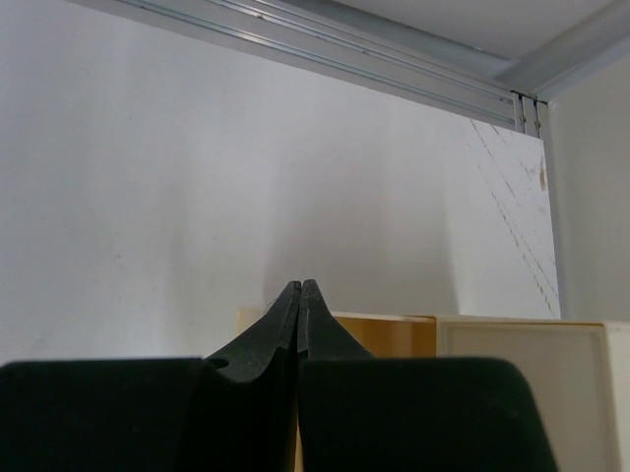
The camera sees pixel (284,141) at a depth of 358 mm.
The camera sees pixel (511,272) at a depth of 445 mm.
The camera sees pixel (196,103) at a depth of 331 mm.
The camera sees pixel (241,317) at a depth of 299 mm.
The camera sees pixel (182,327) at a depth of 294 mm.
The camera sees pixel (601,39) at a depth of 538 mm.
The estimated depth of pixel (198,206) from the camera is 316 mm.
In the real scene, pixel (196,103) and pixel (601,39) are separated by 566 mm, point to point.
